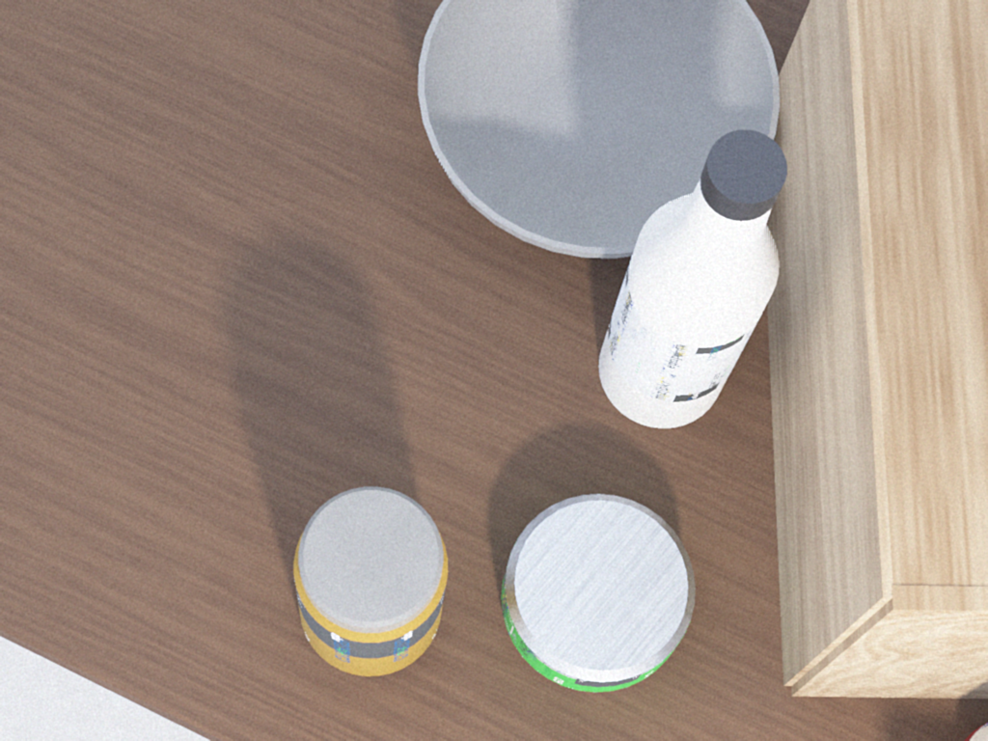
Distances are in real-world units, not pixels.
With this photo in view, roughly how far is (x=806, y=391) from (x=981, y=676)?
5.67 inches

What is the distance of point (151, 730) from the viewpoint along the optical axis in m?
1.57

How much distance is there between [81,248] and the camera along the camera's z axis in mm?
966

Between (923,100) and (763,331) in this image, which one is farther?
(763,331)

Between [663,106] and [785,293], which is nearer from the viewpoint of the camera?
[785,293]

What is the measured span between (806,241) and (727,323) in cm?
8.9

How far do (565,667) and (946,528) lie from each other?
0.20 m

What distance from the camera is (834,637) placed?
0.82m

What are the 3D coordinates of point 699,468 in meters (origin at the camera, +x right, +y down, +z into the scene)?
(0.097, 0.046, 0.949)

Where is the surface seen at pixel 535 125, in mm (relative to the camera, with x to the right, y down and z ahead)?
(21, -121, 997)

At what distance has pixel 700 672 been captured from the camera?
3.011 feet

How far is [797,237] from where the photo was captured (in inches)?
35.83

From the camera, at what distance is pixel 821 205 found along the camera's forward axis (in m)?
0.86

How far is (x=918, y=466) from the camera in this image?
29.87 inches

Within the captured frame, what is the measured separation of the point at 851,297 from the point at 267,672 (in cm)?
31.2

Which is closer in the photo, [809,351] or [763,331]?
[809,351]

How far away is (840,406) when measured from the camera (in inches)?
32.14
